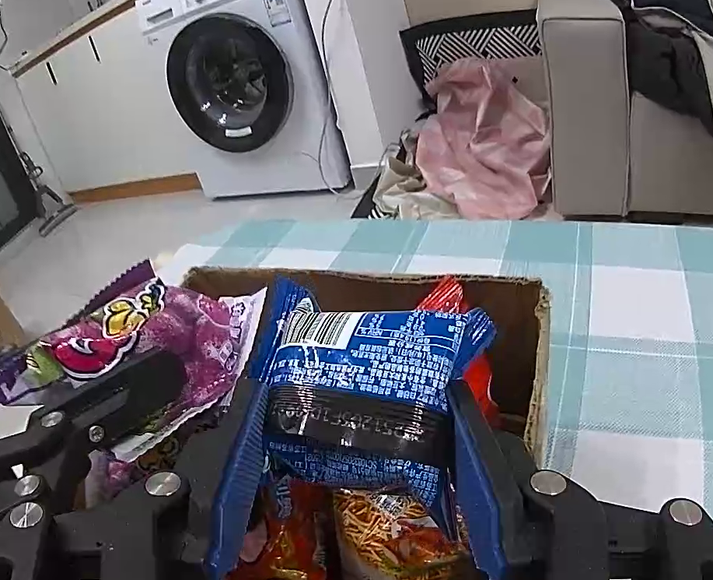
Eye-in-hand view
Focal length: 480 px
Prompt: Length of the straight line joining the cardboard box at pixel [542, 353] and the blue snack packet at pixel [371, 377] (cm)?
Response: Best guess: 10.0 centimetres.

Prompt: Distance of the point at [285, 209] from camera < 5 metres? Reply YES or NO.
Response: YES

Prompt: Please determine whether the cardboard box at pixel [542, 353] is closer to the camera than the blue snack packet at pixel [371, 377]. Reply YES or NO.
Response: NO

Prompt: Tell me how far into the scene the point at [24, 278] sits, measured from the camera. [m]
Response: 2.148 metres, roughly.

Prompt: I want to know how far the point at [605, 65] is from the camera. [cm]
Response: Estimated at 105.6 centimetres.

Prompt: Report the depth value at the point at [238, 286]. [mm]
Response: I'd say 299 millimetres.

